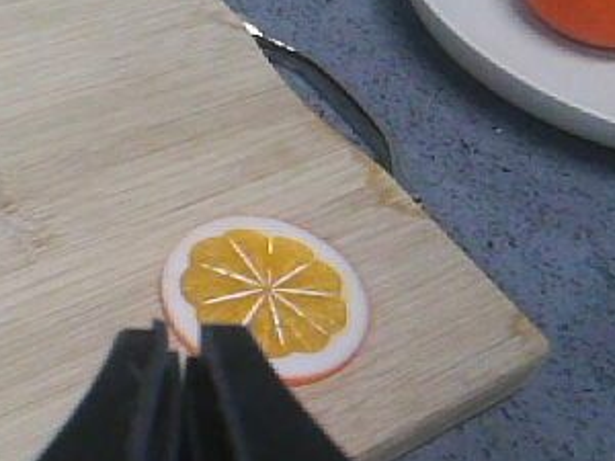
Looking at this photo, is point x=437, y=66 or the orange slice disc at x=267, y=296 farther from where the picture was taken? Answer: point x=437, y=66
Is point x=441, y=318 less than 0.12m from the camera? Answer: no
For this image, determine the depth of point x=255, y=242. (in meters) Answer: 0.298m
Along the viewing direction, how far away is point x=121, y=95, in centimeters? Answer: 33.4cm
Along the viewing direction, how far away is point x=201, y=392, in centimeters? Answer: 11.2cm
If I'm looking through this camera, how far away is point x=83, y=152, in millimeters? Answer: 313mm
